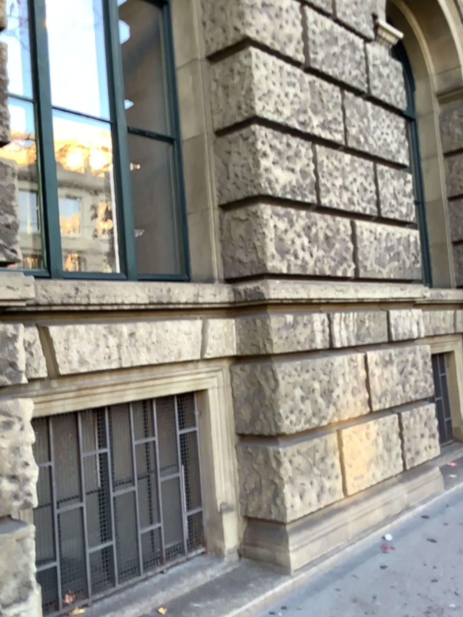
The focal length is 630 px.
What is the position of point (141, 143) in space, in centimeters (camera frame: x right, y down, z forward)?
(-69, -127, 480)

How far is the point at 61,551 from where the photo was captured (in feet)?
10.6

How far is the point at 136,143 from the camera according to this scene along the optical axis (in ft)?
15.7

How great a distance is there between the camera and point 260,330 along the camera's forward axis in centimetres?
411

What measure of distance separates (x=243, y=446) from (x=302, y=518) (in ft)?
2.04

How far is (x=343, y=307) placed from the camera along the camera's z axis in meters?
4.55

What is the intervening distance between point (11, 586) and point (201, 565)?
155 centimetres

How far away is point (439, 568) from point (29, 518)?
254 centimetres

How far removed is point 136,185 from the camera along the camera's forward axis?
15.9 feet

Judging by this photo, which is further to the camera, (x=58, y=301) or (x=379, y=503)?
(x=379, y=503)

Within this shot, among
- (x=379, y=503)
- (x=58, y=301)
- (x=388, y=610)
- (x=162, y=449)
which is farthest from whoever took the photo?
(x=379, y=503)

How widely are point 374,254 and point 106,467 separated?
2.63 meters

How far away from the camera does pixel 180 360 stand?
12.3ft

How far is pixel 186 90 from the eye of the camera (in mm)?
4214

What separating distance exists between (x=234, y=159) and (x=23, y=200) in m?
1.71

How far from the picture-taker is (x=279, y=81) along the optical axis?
4.21 meters

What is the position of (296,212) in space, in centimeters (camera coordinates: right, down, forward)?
(44, -65, 422)

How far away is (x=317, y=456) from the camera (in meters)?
4.18

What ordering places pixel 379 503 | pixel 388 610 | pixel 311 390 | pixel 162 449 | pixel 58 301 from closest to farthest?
pixel 58 301, pixel 388 610, pixel 162 449, pixel 311 390, pixel 379 503

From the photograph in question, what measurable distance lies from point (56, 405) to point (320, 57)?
10.5ft

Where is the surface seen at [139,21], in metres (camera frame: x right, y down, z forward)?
(-0.67, -2.09, 4.50)

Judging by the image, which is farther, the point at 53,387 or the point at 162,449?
the point at 162,449

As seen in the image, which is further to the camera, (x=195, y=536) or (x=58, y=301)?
(x=195, y=536)
